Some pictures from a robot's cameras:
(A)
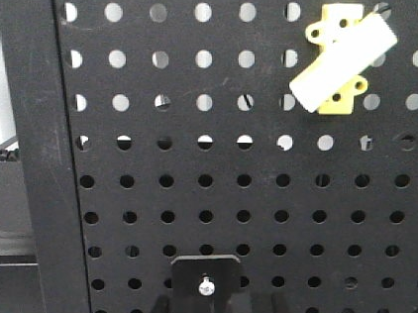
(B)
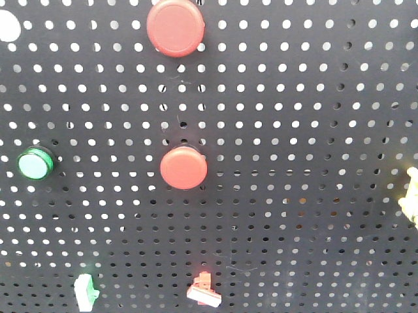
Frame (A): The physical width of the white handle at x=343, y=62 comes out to 14 millimetres.
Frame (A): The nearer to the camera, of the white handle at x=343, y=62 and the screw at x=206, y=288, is the white handle.
